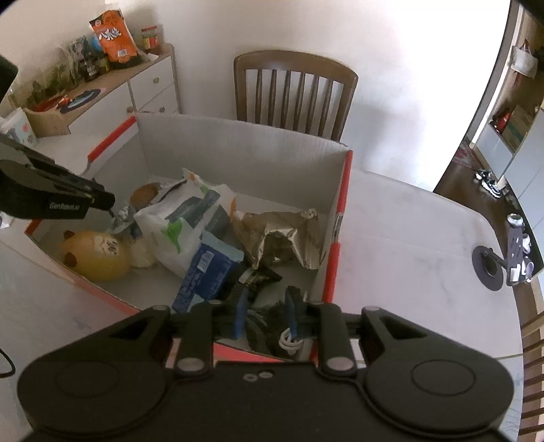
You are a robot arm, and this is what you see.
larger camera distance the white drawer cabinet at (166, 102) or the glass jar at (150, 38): the white drawer cabinet
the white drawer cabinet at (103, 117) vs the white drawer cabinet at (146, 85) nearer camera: the white drawer cabinet at (103, 117)
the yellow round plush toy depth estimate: 17.7 cm
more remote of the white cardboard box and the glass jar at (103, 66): the glass jar
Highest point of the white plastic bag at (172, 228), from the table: 7.6 cm
